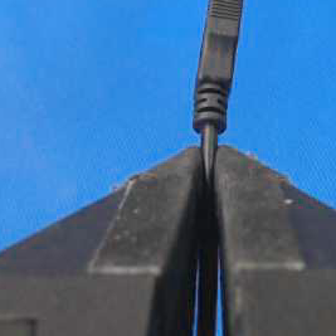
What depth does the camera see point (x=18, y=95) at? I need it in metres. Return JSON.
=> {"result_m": 0.293}
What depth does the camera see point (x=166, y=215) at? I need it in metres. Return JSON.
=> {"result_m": 0.117}
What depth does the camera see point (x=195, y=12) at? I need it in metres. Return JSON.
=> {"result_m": 0.310}
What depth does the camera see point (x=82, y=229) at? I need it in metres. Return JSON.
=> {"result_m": 0.111}
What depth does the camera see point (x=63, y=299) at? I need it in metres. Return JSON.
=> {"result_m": 0.089}
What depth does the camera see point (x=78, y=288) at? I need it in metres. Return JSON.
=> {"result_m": 0.092}
